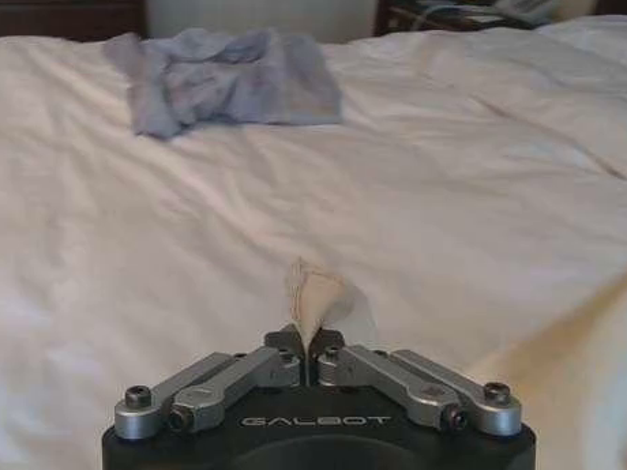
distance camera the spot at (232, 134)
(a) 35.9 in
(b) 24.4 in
a
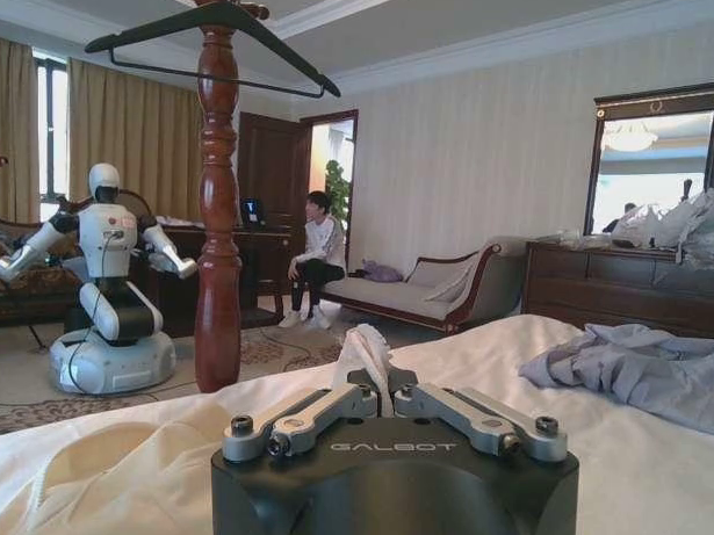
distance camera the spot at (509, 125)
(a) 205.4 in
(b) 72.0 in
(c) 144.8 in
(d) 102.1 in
c
